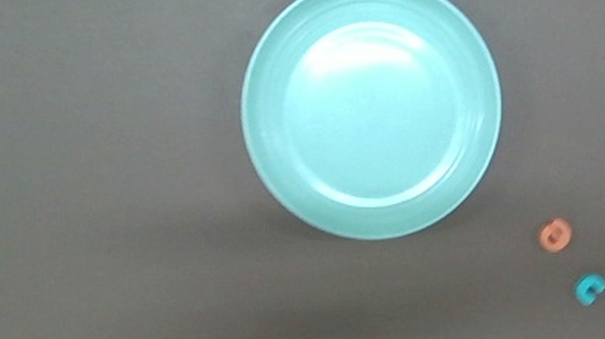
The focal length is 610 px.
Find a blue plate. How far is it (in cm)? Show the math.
Position in the image: (374, 99)
Edge pixels: (242, 107), (500, 107)
Size in the image = 500 - 242 = 258 px
True size ~ 19.8 cm
Distance from the camera = focal length * true size / size in the image = 610 * 19.8 / 258 = 46.8 cm
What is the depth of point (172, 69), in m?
0.474
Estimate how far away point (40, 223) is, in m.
0.494
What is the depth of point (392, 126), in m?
0.487
